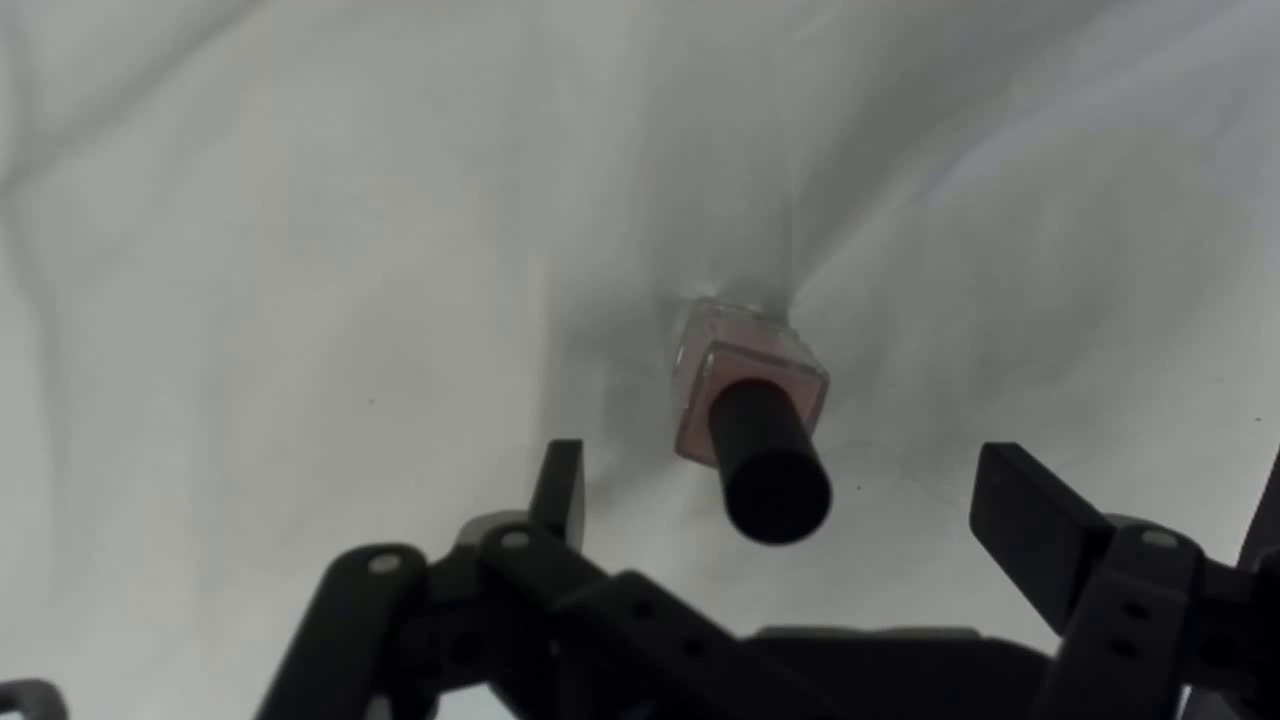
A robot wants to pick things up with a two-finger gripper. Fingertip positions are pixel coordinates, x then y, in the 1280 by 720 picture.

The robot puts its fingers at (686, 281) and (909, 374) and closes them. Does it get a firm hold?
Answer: No

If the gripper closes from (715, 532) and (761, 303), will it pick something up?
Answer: Yes

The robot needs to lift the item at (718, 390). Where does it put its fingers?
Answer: [[663, 470], [849, 395]]

